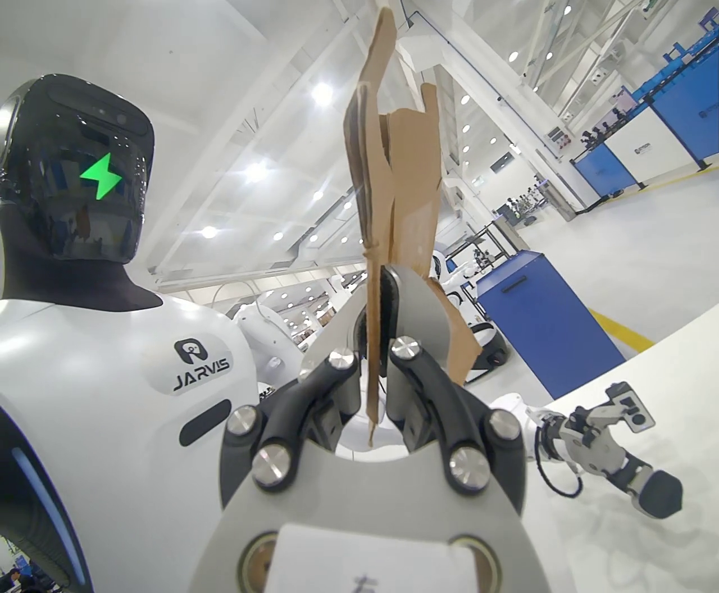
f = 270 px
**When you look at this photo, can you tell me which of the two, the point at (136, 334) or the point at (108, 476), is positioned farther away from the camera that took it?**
The point at (136, 334).

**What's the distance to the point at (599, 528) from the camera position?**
36.4 centimetres.

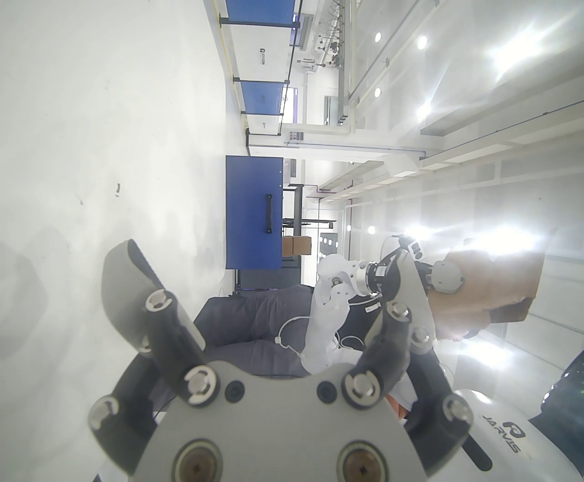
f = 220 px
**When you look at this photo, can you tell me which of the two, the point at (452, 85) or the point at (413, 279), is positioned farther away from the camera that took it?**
The point at (452, 85).

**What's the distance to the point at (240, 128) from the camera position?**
495.7 centimetres.

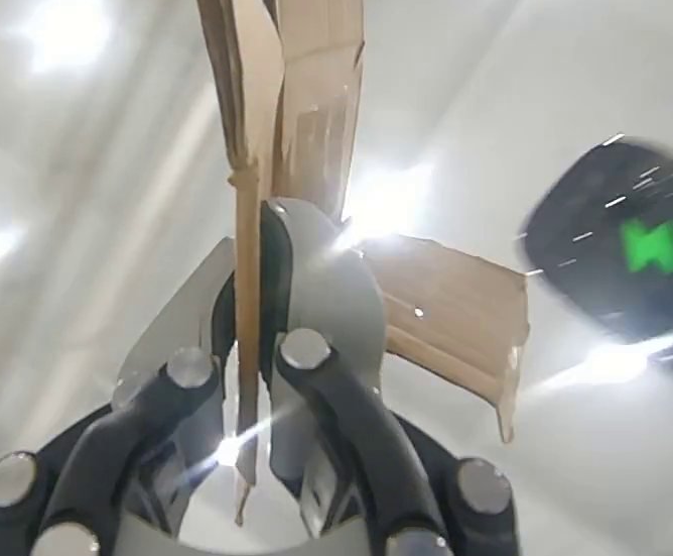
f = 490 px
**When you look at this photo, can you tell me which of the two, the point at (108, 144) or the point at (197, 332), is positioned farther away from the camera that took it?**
The point at (108, 144).

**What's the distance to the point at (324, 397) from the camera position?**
8.4 centimetres.

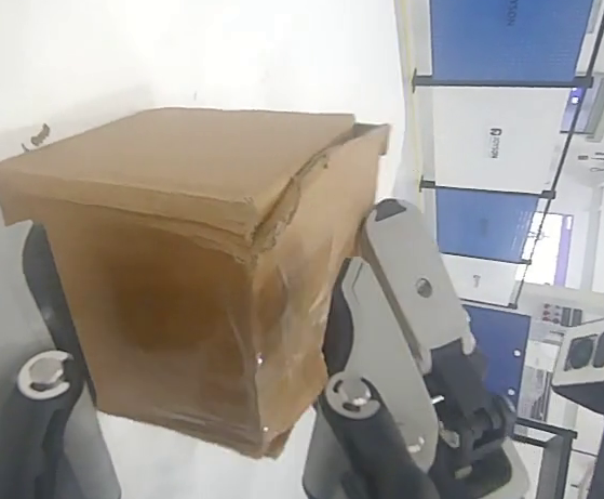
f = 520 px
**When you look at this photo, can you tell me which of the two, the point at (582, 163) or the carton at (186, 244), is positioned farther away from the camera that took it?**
The point at (582, 163).

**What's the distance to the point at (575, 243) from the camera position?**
618.9 centimetres.

